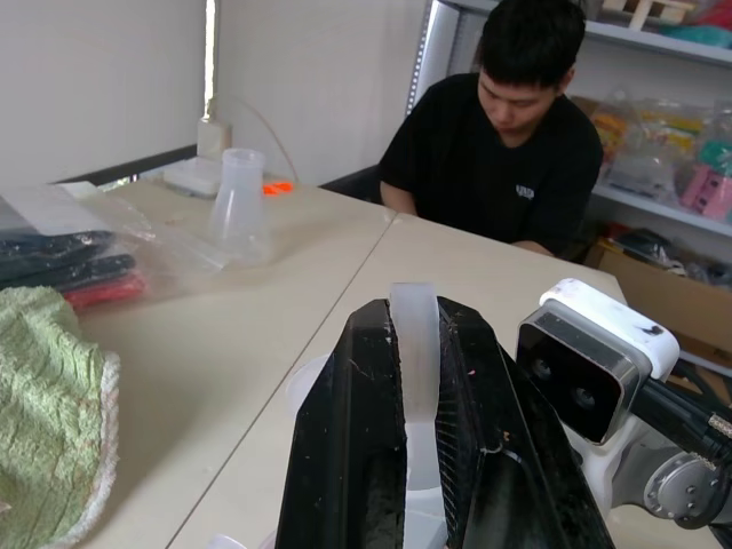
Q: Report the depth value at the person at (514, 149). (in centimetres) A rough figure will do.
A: 97 centimetres
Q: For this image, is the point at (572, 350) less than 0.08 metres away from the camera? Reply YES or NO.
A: NO
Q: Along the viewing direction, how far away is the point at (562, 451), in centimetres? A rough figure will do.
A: 6 centimetres
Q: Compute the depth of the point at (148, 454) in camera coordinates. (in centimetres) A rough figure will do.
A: 31 centimetres
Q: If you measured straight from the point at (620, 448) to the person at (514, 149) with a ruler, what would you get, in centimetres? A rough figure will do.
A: 90 centimetres
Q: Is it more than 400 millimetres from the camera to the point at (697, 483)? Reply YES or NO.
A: NO
